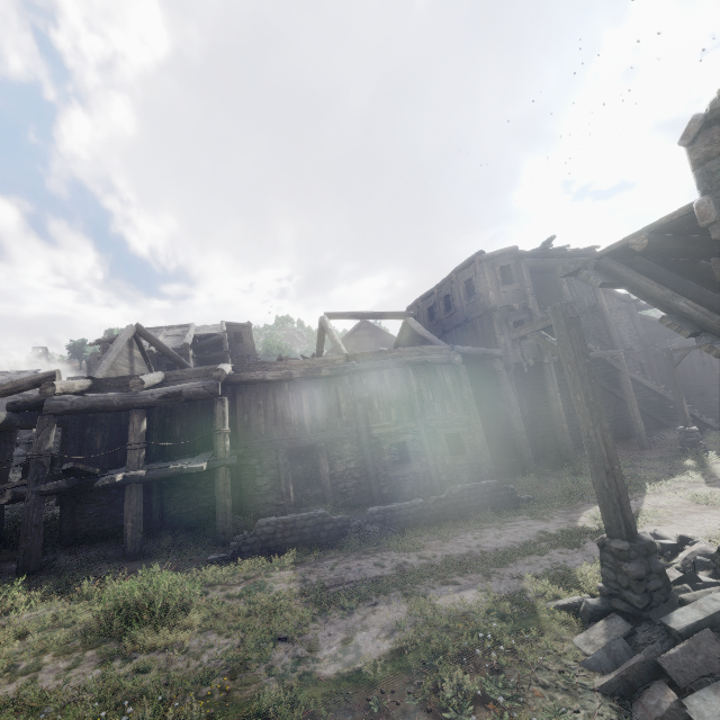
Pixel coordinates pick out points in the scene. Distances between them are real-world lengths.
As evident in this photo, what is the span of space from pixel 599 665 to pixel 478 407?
18.6 m

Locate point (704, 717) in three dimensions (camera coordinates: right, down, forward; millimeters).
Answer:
(3238, 3354, 3381)

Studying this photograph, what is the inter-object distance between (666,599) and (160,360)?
27.5 metres

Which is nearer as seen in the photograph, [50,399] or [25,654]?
[25,654]

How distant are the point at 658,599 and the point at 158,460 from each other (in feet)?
42.7

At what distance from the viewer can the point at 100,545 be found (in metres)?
10.7

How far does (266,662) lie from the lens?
4.91 meters

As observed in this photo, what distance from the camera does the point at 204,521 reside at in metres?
12.1

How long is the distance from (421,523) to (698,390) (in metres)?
22.8

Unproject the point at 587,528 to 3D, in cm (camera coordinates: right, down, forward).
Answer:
(549, 405, 867)

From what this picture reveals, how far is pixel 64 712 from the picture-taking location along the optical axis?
14.0 ft

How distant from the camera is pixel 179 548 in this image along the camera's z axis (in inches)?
388

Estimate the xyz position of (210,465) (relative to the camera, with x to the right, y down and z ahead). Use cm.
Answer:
(-433, 306, 1047)

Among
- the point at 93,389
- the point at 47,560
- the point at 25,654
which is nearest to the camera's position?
the point at 25,654

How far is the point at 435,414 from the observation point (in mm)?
14836

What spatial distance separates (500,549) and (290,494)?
7.43m

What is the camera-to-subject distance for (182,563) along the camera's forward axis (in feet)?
29.1

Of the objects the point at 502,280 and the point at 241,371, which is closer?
the point at 241,371

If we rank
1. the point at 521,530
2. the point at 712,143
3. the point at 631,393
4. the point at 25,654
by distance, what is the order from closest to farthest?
the point at 712,143, the point at 25,654, the point at 521,530, the point at 631,393

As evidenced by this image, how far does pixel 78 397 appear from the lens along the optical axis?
33.2ft

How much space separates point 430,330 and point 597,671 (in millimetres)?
19620

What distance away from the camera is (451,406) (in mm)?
15102
